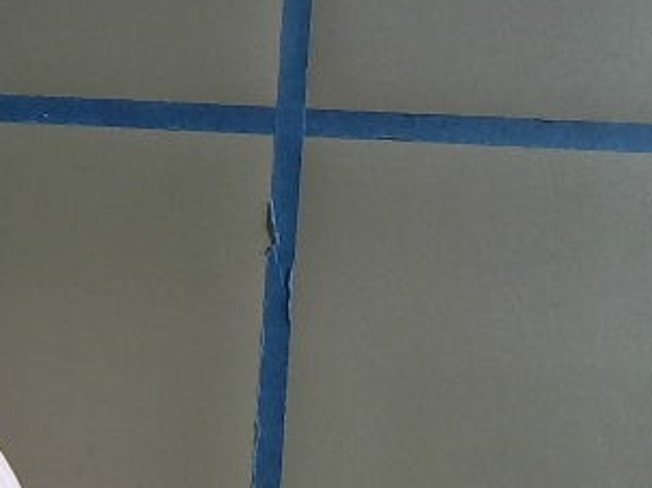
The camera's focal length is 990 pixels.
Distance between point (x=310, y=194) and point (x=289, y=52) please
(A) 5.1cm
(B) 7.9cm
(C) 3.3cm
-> (A) 5.1cm
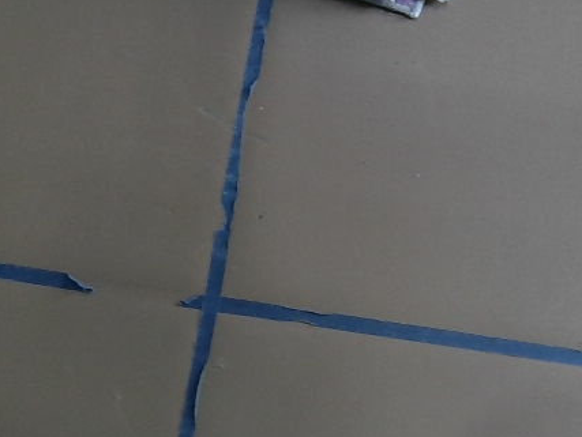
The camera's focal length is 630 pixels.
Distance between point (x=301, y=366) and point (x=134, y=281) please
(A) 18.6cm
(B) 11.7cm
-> (B) 11.7cm
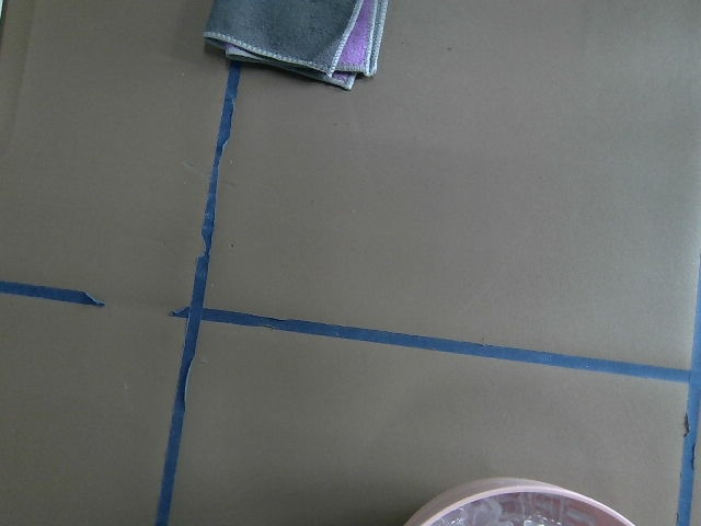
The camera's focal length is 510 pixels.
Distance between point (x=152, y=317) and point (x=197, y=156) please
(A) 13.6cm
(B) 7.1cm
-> (A) 13.6cm
